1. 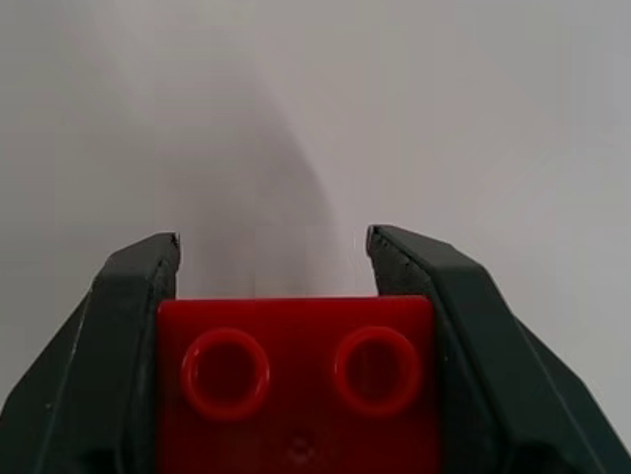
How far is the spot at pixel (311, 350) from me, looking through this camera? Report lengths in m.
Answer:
0.069 m
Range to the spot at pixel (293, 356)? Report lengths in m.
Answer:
0.069 m
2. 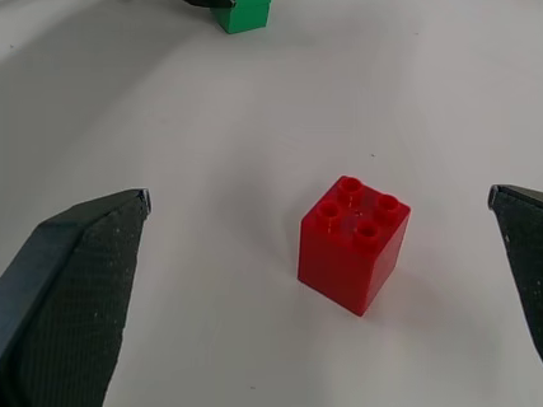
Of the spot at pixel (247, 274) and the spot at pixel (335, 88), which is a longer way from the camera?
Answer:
The spot at pixel (335, 88)
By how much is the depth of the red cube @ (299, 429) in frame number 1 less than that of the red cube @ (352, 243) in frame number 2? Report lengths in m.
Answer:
0.110 m
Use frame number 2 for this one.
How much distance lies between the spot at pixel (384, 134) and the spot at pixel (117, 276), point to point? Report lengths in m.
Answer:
0.214 m
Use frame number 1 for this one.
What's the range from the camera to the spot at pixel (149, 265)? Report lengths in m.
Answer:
0.078 m
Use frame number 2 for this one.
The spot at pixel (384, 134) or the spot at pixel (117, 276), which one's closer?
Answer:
The spot at pixel (117, 276)
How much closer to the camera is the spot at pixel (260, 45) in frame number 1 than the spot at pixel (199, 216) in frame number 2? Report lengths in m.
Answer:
0.108 m
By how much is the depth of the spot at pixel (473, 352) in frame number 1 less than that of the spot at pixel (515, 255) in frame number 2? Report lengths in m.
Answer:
0.026 m
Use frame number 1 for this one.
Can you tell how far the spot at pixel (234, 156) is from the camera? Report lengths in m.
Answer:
0.125 m
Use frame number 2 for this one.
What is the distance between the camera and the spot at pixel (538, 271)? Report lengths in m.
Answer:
0.084 m
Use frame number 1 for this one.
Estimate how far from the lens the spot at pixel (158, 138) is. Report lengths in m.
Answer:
0.123 m
